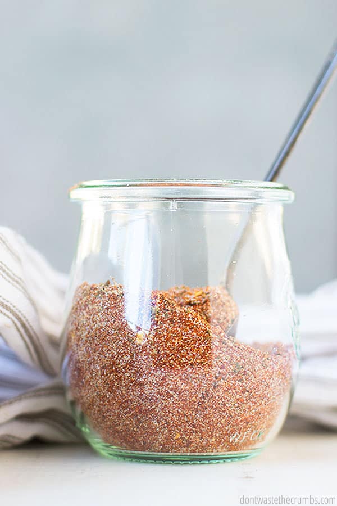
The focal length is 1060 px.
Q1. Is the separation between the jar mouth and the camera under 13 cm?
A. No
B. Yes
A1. A. No

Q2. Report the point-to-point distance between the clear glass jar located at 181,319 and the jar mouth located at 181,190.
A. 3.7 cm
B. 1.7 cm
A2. A. 3.7 cm

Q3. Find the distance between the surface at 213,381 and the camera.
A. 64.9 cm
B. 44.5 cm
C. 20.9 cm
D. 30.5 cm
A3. D. 30.5 cm

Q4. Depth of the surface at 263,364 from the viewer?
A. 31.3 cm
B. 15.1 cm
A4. A. 31.3 cm

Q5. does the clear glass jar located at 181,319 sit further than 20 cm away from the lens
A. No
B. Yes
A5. B. Yes

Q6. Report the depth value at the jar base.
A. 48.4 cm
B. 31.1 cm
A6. B. 31.1 cm

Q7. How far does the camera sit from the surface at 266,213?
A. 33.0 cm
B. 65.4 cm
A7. A. 33.0 cm

